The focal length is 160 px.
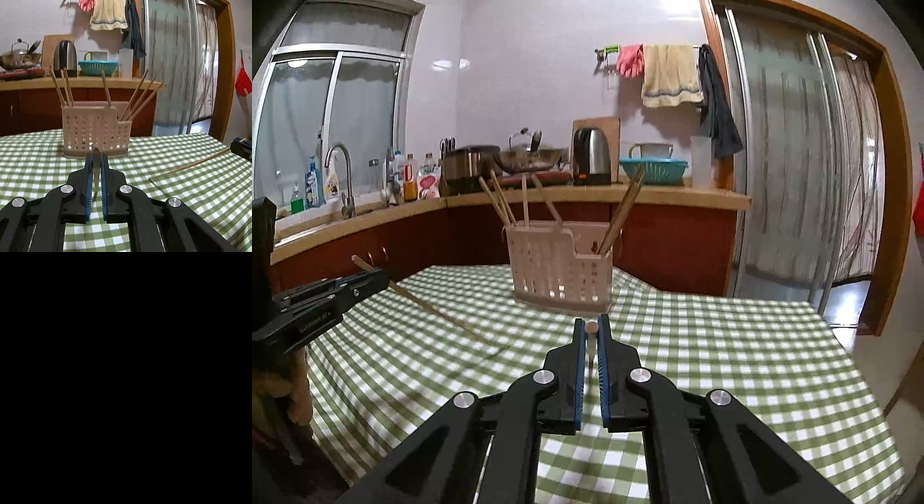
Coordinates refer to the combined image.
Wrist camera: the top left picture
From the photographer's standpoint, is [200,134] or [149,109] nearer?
[200,134]

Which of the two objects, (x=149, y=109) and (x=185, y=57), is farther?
(x=185, y=57)

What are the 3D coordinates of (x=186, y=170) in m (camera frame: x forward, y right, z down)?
(0.394, 0.171, 0.122)

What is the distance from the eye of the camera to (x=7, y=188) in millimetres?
240

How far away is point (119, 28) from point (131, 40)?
13.2cm

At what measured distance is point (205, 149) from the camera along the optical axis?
523mm

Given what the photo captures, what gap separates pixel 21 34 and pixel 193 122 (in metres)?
2.25

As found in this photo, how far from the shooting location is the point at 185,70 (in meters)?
1.71

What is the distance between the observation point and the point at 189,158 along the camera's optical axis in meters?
0.46

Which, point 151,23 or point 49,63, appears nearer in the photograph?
point 49,63

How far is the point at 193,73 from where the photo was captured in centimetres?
163.9

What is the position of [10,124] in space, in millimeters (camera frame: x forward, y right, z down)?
(652, -597, -2)

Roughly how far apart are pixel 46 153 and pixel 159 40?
1662 millimetres

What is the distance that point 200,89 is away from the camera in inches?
74.82

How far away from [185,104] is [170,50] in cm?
65.6

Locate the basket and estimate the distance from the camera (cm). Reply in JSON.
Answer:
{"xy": [96, 132], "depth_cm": 39.1}

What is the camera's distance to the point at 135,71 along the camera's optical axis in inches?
50.38

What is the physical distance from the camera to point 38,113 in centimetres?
68.3
